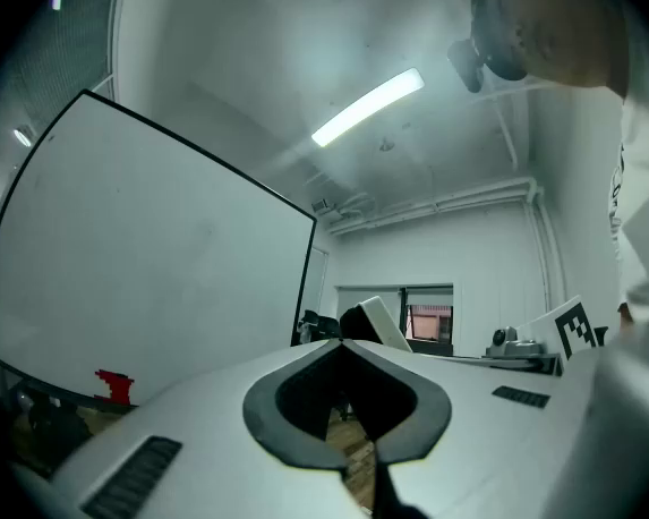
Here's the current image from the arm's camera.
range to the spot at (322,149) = 229.7 cm.
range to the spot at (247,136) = 222.2 cm.
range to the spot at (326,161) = 246.5 cm.
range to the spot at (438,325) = 202.9 cm.
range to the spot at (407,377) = 5.9 cm.
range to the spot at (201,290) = 50.0 cm.
